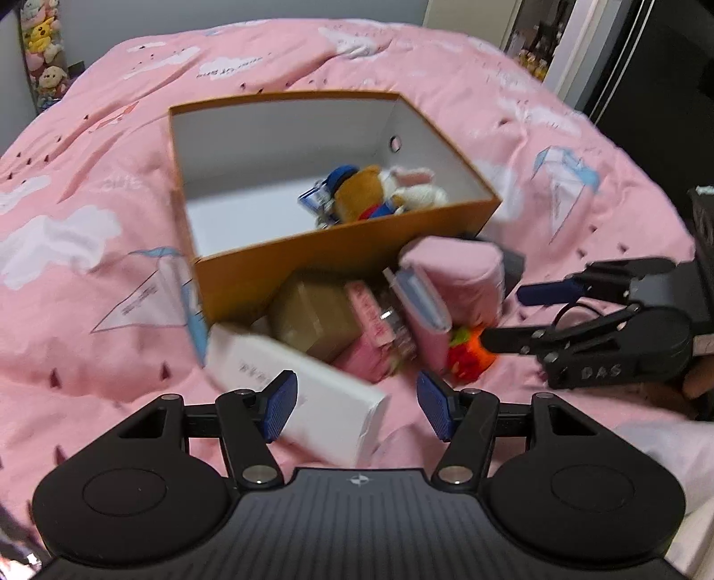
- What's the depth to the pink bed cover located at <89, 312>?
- 19.0 centimeters
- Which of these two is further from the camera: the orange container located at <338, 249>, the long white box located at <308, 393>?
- the orange container
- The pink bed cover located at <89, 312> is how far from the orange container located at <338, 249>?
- 20.6 centimeters
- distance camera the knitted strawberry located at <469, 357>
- 28.3 centimeters
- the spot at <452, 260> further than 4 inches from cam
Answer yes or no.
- yes
